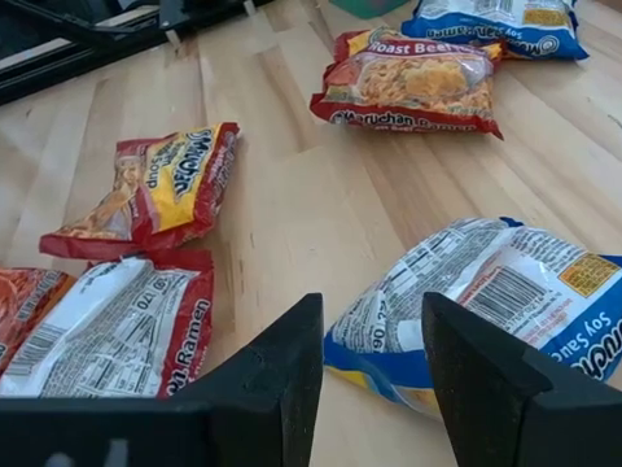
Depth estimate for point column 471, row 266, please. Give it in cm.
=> about 18.5 cm
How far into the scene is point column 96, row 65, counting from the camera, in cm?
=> about 57.0 cm
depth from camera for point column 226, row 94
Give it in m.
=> about 0.434 m
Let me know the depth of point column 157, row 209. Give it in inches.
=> about 11.1 in
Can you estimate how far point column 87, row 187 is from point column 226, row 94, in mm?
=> about 159 mm
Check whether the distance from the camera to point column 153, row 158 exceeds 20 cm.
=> yes
